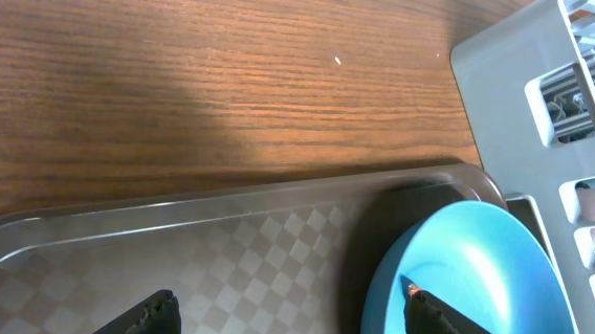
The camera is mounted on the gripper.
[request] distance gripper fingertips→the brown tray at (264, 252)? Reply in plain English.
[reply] 0.120m from the fingertips.
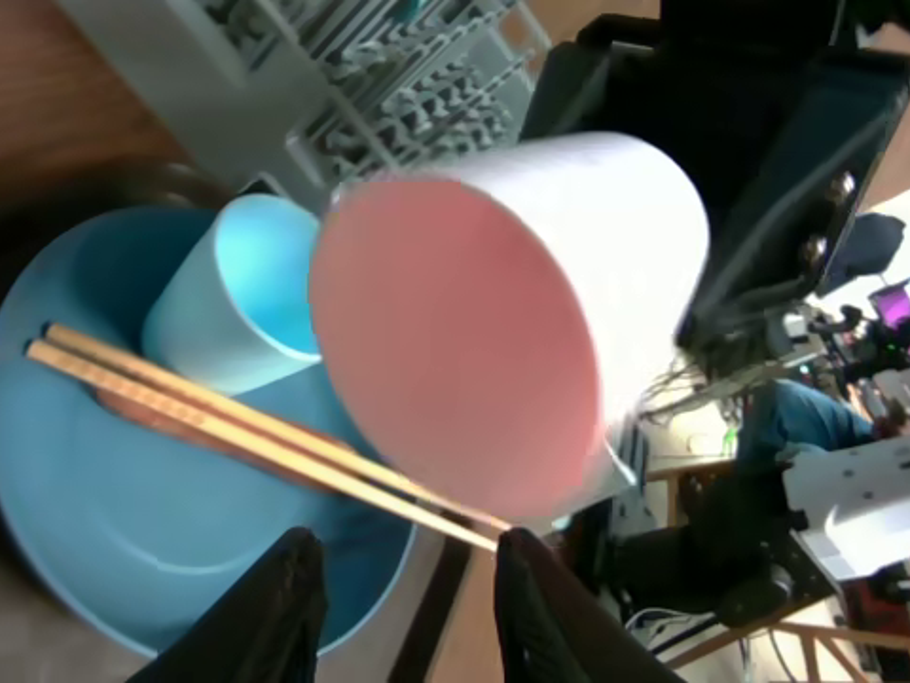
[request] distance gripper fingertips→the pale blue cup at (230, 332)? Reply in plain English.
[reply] 0.162m from the fingertips.
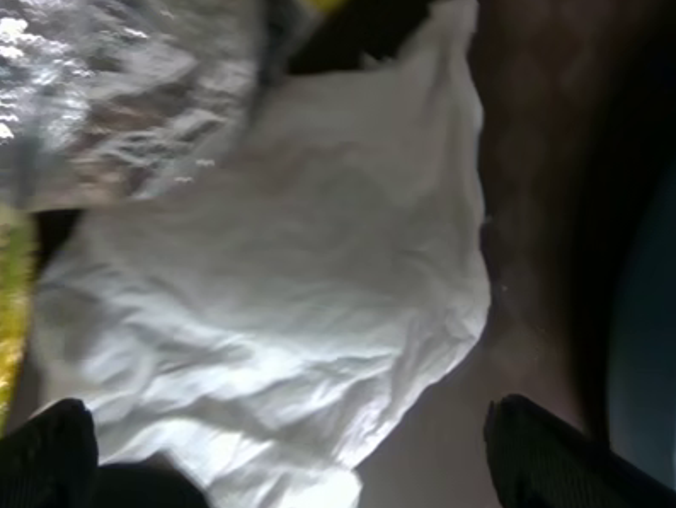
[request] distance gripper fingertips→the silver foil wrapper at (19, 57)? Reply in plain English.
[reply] 0.085m from the fingertips.
